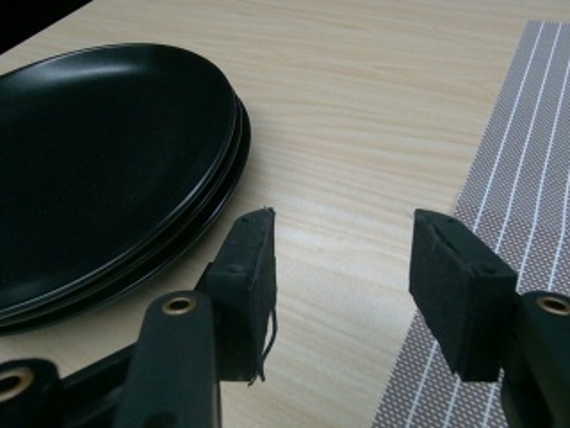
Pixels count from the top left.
### How much distance separates the camera from the point at (x=303, y=139) in cm? Digits only.
26.3

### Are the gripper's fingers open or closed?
Open

### Please verify whether the lens is less than 20 cm from the plates seen at (x=68, y=170).
no

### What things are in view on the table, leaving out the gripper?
Stacked dark plates and a striped mat

### Check which of the point at (x=467, y=18) and the point at (x=408, y=109) is farther from the camera.
point at (x=467, y=18)

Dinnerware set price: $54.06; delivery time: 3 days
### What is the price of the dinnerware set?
The dinnerware set costs $54.06.

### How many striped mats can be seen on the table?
There is one striped mat.

